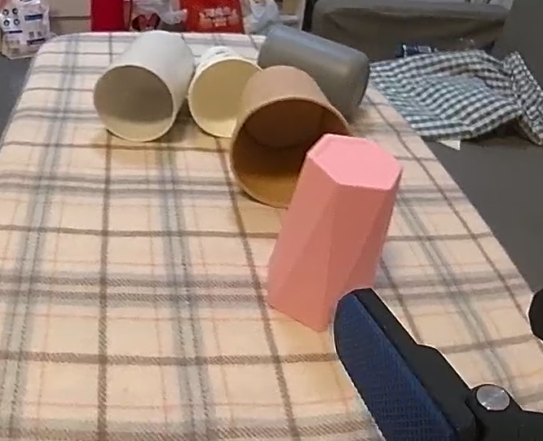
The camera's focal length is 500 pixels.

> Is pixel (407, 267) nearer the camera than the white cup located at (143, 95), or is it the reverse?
Closer: pixel (407, 267)
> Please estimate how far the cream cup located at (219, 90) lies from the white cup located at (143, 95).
That's roughly 6.5cm.
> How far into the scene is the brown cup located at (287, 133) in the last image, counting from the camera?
I'd say 41.9cm.
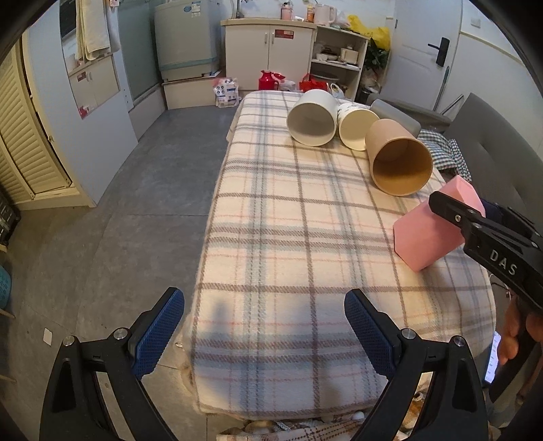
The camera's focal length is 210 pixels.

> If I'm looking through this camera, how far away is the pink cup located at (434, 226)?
The camera is 13.9cm from the pink cup located at (434, 226).
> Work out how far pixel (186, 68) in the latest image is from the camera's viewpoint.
That's 123.2cm.
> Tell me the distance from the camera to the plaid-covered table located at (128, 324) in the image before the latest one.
It's about 26.5cm away.
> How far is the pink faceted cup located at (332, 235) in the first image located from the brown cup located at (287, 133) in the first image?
My estimate is 18.3cm.
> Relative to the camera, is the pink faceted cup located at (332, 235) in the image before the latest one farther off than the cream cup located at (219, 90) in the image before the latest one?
No
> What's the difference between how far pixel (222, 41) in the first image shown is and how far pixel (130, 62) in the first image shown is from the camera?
It's 24.4cm farther away.
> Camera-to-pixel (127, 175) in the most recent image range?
It's about 99.6cm away.
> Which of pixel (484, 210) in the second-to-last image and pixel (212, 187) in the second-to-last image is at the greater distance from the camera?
Pixel (484, 210) in the second-to-last image is further away.
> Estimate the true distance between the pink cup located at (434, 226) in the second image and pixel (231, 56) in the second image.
Somewhere around 186.4cm.
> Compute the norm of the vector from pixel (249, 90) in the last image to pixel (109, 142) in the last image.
Estimated: 122.6cm.
